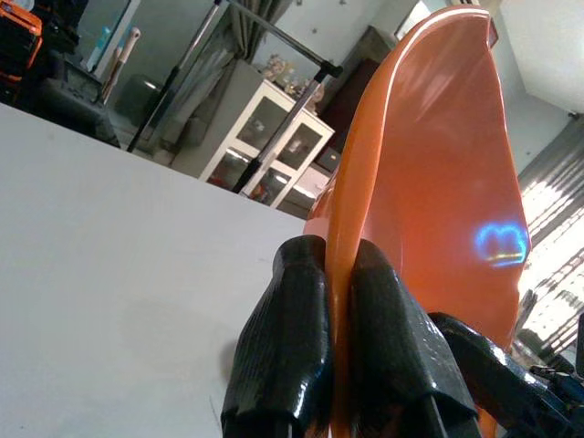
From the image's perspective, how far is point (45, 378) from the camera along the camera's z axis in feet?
0.780

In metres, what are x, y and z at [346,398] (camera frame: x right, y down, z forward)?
(0.009, 0.033, 0.068)

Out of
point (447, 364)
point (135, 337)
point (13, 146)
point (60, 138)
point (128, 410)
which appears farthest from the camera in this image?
point (60, 138)

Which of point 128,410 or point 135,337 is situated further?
point 135,337

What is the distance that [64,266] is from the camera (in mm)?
320

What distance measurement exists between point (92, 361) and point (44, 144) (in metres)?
0.313

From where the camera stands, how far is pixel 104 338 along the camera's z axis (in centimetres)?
29.1

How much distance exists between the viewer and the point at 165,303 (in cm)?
36.8

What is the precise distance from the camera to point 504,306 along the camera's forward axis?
8.34 inches

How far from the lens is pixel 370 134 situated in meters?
0.081

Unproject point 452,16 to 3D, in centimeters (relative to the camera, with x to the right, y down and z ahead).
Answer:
(4.6, -6.1, 11.2)

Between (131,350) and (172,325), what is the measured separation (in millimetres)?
56

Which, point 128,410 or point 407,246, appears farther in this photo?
point 128,410

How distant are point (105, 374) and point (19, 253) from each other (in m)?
0.128

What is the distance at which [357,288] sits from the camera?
7.0 cm

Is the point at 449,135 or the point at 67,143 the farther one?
the point at 67,143

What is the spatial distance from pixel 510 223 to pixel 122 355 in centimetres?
29.2

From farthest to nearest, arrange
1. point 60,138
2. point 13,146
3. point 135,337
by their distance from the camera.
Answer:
point 60,138 > point 13,146 > point 135,337

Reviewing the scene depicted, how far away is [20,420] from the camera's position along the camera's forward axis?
21.1 centimetres

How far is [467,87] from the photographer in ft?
0.526

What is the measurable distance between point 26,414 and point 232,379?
23.0cm

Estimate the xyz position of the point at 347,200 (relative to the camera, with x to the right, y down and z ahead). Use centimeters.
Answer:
(1.0, -0.4, 7.7)

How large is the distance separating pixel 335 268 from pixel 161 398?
269mm
